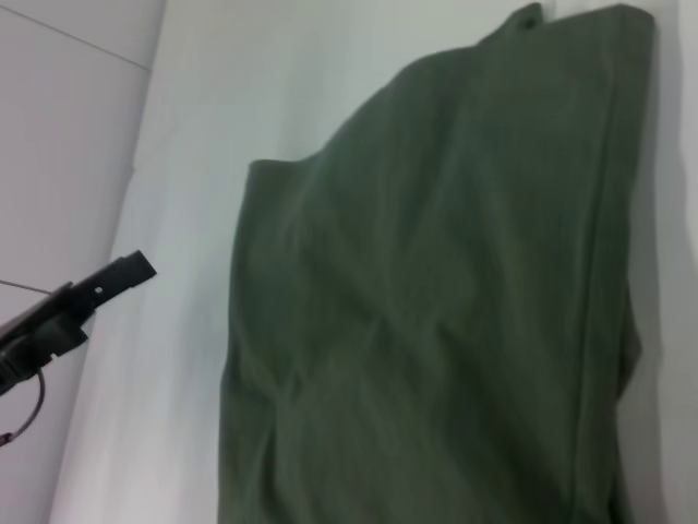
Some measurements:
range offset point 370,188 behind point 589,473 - 10 centimeters.
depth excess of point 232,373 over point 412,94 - 8 centimeters.
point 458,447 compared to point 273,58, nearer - Point 458,447.
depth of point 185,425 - 54 centimeters.
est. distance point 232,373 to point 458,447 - 17 centimeters.
